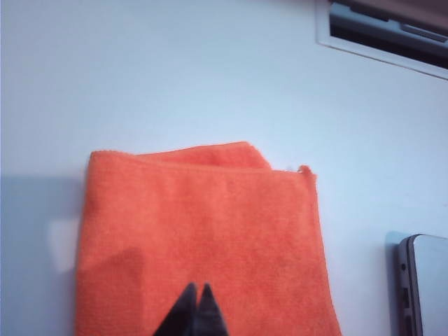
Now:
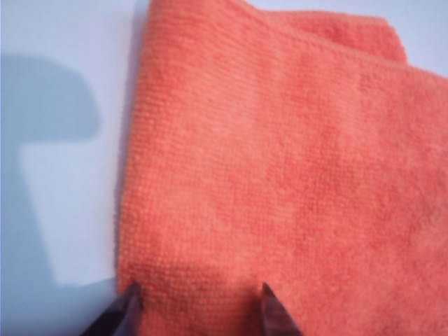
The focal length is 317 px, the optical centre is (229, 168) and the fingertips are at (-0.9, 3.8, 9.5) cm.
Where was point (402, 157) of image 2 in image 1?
[258, 229]
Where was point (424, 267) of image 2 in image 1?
[285, 302]
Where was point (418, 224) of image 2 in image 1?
[277, 273]
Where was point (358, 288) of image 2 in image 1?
[234, 322]
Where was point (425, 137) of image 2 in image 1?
[274, 214]
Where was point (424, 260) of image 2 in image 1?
[285, 297]
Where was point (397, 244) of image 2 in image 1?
[263, 288]
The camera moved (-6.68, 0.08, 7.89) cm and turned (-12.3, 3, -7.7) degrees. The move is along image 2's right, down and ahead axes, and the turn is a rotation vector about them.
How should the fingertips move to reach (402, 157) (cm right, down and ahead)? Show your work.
Same point in image 1: (258, 229)
Lens distortion: small
Corrected for the turn = (258, 229) rotated by (12.3, -3, 7.7) degrees = (237, 162)
Parallax in x = 237 - 402 = -165 px
Pixels from centre = 237 - 229 = 8 px
Depth = (focal length * move right - pixels from centre * move ahead) / parallax = (317 * (-6.68) - 8 * 7.89) / (-165) = (-2117.56 - 63.12) / (-165) = -2180.68 / (-165) = 13.2 cm
Right of the camera = (x - centre x) * depth / focal length = (402 - 229) * 13.2 / 317 = 7.2 cm
Down from the camera = (y - centre y) * depth / focal length = (157 - 168) * 13.2 / 317 = -0.5 cm
From the fingertips = (right, down, depth) - fingertips = (7.2, -0.5, 13.2) - (-0.9, 3.8, 9.5) = (8.1, -4.3, 3.7) cm
If I closed now, would that point be between the fingertips? no
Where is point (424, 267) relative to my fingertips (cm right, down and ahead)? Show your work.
Same point in image 1: (285, 302)
Lens distortion: small
Corrected for the turn = (285, 302) rotated by (12.3, -3, 7.7) degrees = (252, 232)
Parallax in x = 252 - 424 = -172 px
Pixels from centre = 252 - 229 = 23 px
Depth = (focal length * move right - pixels from centre * move ahead) / parallax = (317 * (-6.68) - 23 * 7.89) / (-172) = (-2117.56 - 181.47) / (-172) = -2299.03 / (-172) = 13.4 cm
Right of the camera = (x - centre x) * depth / focal length = (424 - 229) * 13.4 / 317 = 8.2 cm
Down from the camera = (y - centre y) * depth / focal length = (267 - 168) * 13.4 / 317 = 4.2 cm
From the fingertips = (right, down, depth) - fingertips = (8.2, 4.2, 13.4) - (-0.9, 3.8, 9.5) = (9.1, 0.4, 3.9) cm
If I closed now, would that point be between the fingertips? no
